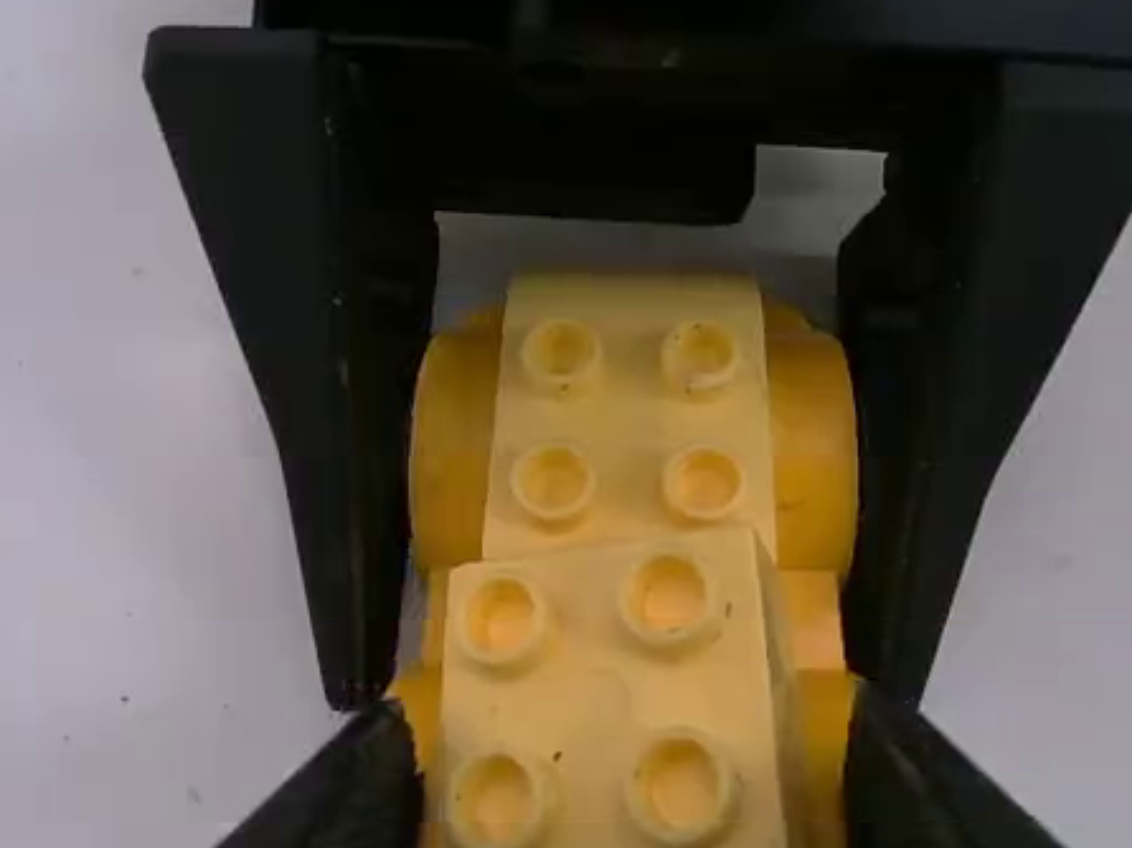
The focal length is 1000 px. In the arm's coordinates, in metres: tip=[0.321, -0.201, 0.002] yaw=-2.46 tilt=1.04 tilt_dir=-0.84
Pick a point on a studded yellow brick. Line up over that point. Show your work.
Studded yellow brick: at (630, 785)
Where the gripper would land: (630, 745)
Error right in the image ≈ 0.001 m
Error up in the image ≈ -0.006 m
Image right, in the arm's axes = (cos(yaw), sin(yaw)) = (cos(-2.46), sin(-2.46)) = (-0.777, -0.630)
Image up, in the arm's axes = (-sin(yaw), cos(yaw)) = (0.630, -0.777)
Move = error right × image right + error up × image up = 0.001 × (-0.777, -0.630) + (-0.006) × (0.630, -0.777) = (-0.005, 0.004) m
Goal = tip + move = (0.321, -0.201) + (-0.005, 0.004) = (0.316, -0.197) m
Distance to move = √((-0.005)² + 0.004²) = 0.006 m
Lined up already (within 0.02 m)? 0.006 < 0.02, so yes
